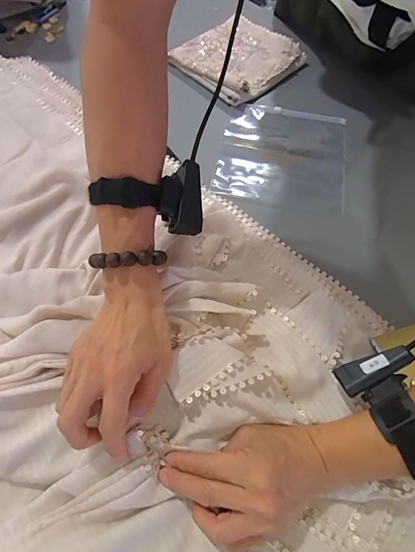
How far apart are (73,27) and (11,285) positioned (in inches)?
23.40

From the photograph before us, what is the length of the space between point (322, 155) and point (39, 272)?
0.446 metres

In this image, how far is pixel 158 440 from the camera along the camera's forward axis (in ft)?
1.026

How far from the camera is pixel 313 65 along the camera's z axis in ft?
2.003

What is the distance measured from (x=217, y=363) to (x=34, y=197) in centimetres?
32.6

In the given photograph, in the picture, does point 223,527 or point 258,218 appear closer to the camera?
point 223,527

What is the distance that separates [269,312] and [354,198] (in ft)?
0.768

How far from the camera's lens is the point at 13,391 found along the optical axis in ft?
1.046

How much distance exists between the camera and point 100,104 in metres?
0.286

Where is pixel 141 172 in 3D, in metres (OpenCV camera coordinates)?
(-0.060, -0.094, 0.298)

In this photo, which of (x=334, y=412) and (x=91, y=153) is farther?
(x=334, y=412)

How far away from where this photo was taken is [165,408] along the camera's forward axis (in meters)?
0.325

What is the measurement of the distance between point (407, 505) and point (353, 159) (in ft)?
1.493

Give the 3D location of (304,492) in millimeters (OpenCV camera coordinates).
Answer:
(83, 186, 281)

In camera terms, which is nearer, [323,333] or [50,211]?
[323,333]

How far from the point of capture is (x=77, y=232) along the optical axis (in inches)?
16.75

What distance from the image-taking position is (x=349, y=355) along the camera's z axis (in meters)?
0.373

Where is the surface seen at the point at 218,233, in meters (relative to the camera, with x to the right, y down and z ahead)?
(0.015, -0.056, 0.432)

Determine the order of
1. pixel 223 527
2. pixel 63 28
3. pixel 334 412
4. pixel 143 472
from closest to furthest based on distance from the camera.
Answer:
pixel 223 527 < pixel 143 472 < pixel 334 412 < pixel 63 28

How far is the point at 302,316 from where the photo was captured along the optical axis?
14.73 inches

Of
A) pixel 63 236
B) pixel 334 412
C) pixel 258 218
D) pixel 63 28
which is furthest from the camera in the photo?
pixel 63 28

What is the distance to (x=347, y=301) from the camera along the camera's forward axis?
1.342 ft

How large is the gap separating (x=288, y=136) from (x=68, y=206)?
362 mm
